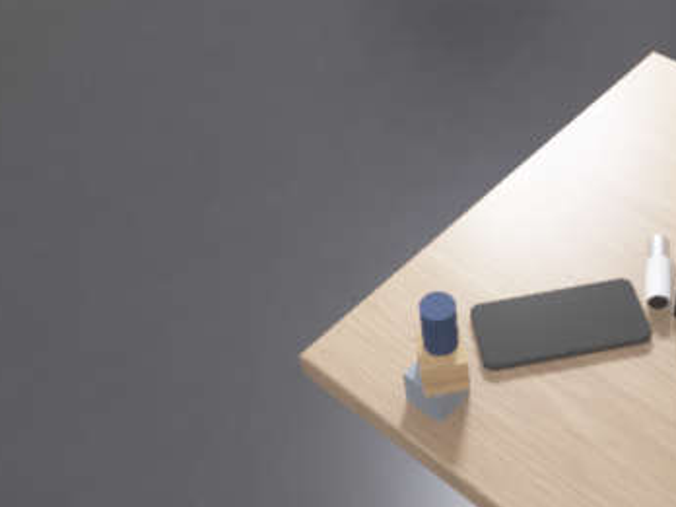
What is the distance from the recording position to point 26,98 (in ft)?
7.290

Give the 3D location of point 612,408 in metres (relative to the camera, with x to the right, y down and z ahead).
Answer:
(0.221, 0.125, 0.786)

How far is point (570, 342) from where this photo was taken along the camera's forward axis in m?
0.825

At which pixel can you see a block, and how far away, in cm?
[443,370], 75.0 cm

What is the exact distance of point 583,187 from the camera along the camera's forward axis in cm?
95.7

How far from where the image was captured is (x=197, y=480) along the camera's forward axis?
1.514m

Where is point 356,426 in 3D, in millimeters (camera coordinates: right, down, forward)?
(29, 268, 1539)

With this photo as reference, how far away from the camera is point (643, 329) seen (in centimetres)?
82.4

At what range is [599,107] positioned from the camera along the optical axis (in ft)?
3.387

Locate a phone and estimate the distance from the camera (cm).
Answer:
(560, 325), 83.8 cm

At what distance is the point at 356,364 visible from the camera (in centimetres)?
85.1

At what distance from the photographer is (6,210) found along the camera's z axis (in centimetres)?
198.2

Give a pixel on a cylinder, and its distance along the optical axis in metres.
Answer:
[439,323], 0.724 metres
